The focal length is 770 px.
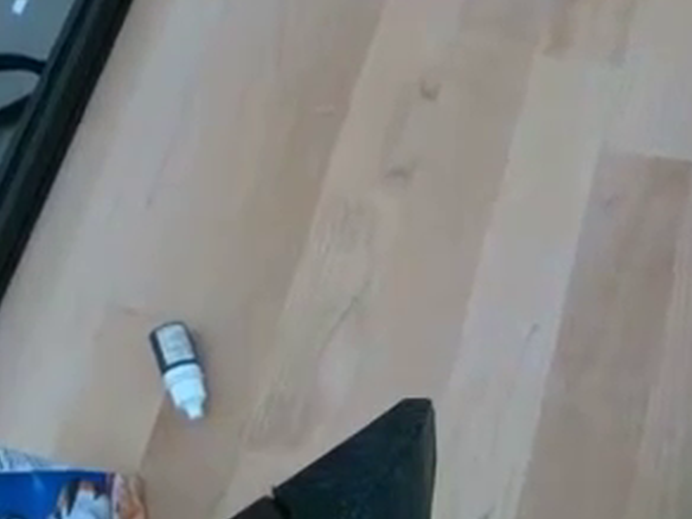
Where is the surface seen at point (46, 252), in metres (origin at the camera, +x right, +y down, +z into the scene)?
(-0.159, -0.003, 0.462)

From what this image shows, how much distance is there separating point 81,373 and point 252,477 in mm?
112

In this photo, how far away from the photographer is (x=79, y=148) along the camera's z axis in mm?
482

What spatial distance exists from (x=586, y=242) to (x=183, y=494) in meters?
0.229

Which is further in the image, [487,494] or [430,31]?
[430,31]

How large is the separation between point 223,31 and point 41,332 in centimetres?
19.7

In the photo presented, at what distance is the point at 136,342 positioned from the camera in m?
0.425

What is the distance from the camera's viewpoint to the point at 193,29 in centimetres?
48.7

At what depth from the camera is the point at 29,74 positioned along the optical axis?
1676 mm

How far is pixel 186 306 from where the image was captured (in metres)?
0.423

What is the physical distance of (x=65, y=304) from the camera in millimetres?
447

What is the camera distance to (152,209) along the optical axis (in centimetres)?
45.1

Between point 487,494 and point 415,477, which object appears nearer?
point 415,477

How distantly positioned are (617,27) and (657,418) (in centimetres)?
21.1

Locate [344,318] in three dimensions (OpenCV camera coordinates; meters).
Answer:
(0.001, 0.030, 0.392)

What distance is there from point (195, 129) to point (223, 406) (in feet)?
0.529

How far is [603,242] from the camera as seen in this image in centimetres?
36.2

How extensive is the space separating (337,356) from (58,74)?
241 millimetres

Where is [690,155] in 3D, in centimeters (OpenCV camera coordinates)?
(17.2, -5.3, 36.2)

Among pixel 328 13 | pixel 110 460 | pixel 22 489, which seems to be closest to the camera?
pixel 22 489

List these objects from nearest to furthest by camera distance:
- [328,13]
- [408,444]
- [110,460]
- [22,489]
[408,444]
[22,489]
[110,460]
[328,13]

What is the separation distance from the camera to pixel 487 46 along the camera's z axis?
420 mm

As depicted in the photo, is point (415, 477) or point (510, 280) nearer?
point (415, 477)
